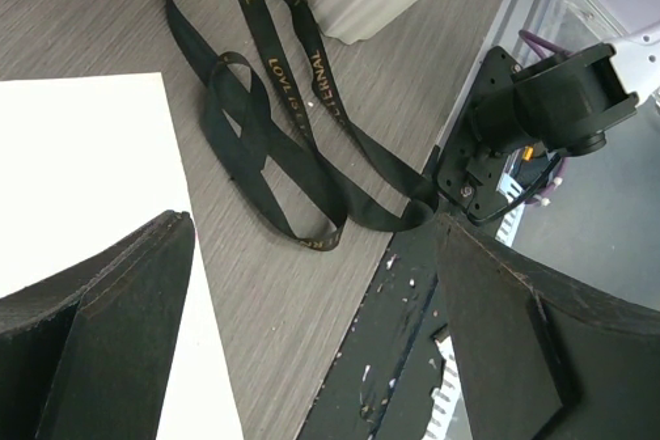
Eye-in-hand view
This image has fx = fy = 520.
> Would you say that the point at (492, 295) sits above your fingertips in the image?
no
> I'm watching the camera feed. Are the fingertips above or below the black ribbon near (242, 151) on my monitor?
below
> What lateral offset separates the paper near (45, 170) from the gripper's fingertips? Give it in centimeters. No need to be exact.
18 cm left
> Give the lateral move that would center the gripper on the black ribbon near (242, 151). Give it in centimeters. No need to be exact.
6 cm left
